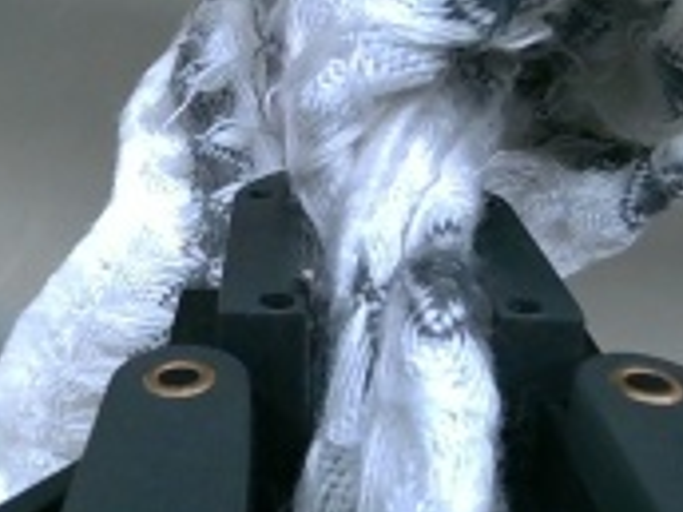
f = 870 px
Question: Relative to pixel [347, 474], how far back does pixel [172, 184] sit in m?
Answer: Around 0.028 m

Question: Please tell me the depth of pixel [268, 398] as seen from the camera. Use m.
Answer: Around 0.079 m

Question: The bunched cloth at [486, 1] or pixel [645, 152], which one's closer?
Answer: The bunched cloth at [486, 1]

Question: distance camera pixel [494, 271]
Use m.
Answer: Around 0.085 m

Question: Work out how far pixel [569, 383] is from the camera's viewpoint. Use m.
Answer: Around 0.078 m

